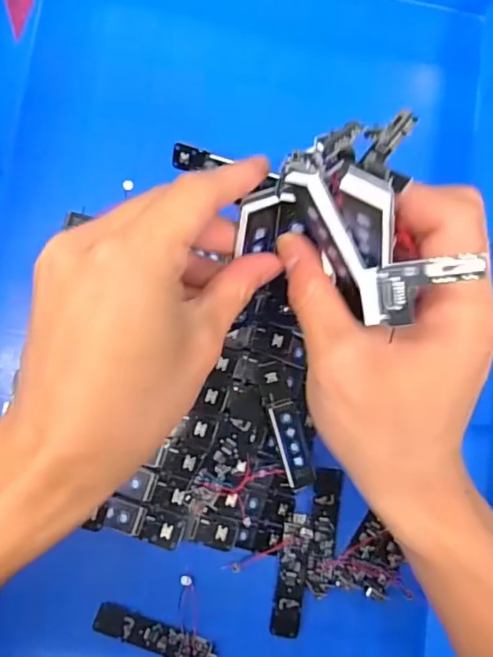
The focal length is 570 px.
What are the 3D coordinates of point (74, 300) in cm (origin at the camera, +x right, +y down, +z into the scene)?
(-5.4, -0.8, 18.0)

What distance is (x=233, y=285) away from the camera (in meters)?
0.23

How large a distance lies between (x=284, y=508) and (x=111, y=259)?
25.8cm

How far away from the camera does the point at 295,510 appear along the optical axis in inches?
14.97

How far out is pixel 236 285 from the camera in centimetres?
22.8

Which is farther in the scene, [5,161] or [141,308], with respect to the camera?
[5,161]

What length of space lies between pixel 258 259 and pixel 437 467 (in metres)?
0.11

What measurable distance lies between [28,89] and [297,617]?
40.1 cm

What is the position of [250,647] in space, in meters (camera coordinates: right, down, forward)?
(0.003, 0.210, 0.367)

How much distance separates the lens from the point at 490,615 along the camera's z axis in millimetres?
243

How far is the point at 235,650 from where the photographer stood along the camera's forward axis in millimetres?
365

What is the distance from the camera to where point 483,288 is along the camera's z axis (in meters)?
0.20

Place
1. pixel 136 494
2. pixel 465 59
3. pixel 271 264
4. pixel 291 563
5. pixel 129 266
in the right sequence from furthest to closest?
pixel 465 59 > pixel 291 563 > pixel 136 494 > pixel 271 264 > pixel 129 266

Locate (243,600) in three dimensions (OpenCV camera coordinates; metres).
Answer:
(-0.002, 0.180, 0.370)

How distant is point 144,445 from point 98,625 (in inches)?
8.90

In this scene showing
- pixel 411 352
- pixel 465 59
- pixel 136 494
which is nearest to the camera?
pixel 411 352

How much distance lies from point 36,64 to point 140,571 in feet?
1.16

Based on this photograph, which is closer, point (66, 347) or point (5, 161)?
point (66, 347)

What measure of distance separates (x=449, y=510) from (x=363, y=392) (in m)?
0.07

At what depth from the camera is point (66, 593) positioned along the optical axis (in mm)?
356

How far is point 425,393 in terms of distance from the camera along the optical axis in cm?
20.5

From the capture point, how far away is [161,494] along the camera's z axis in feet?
1.09
